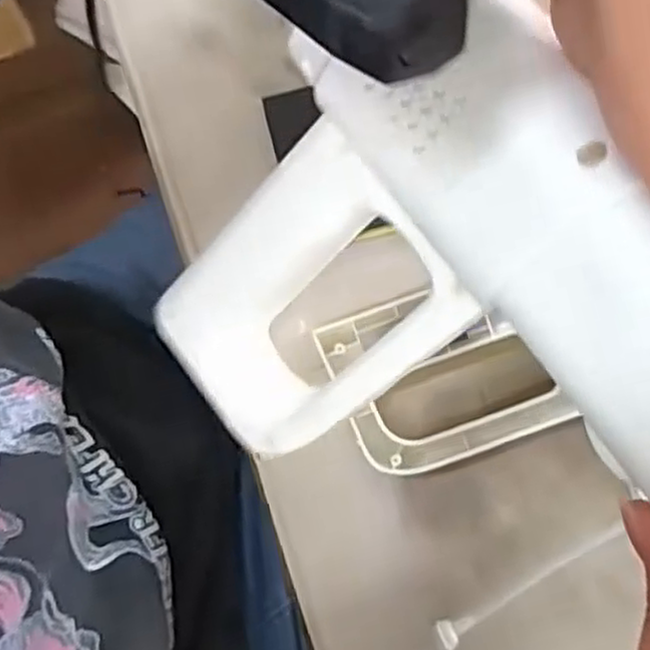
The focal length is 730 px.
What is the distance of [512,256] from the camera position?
0.612 feet

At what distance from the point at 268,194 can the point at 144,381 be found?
0.304 metres

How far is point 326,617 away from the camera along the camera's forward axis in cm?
39.4

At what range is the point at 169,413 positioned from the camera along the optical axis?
52.6 cm

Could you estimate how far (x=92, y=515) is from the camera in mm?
429

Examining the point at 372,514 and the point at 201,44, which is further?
the point at 201,44

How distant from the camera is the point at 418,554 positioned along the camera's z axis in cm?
38.8

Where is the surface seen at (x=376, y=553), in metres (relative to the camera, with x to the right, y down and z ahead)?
(0.031, 0.115, 0.393)

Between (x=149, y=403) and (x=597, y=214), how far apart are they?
1.334ft

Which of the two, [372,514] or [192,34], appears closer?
[372,514]

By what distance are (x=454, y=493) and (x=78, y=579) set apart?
0.187 metres

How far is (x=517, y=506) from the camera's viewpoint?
0.383 m

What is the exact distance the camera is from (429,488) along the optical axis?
0.394 m

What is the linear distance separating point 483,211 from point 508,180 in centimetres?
1.1

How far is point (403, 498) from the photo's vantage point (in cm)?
39.5

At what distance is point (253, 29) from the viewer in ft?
1.424

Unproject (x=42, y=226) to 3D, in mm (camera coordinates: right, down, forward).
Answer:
(-351, -136, 1009)

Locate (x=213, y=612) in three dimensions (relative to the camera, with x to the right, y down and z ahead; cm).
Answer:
(-6.2, 17.5, 49.7)

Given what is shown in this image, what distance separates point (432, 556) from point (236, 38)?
1.027 ft

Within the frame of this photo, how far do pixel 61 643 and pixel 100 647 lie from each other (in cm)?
2.0
